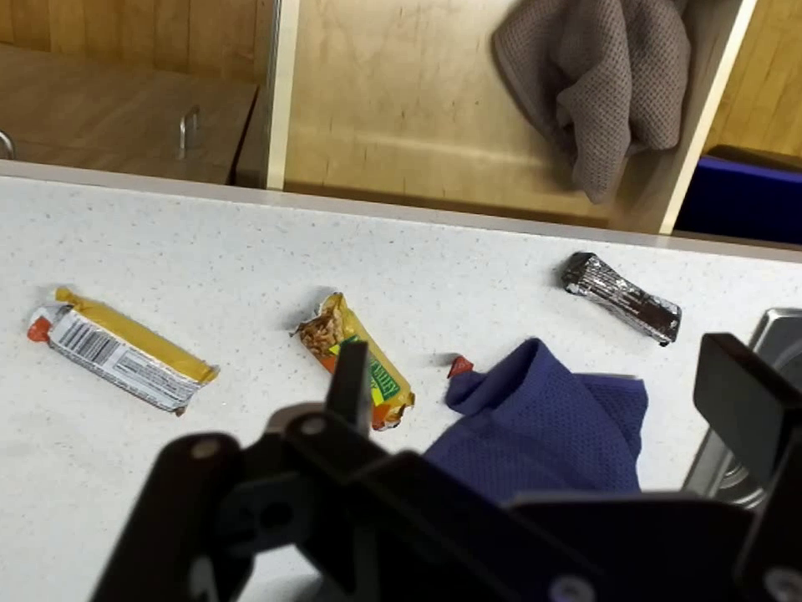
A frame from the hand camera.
Query: If you stood in front of the camera looking at it, would the dark brown bar at pixel 621,298 be on your right?
Result: no
Query: If the yellow-green granola bar at pixel 385,377 were shoved straight toward the yellow-white bar at pixel 122,351, which way would it slide in the camera's view, right or left?
Result: left
Query: If we cropped this photo down to only its right half, would the part of the crumpled blue cloth at pixel 557,417 still be in it?
Result: yes
Query: To place a cup beside the dark brown bar at pixel 621,298 on the side away from the yellow-white bar at pixel 122,351, should it go right or left of the dark brown bar at pixel 621,298 in the image?
Result: right
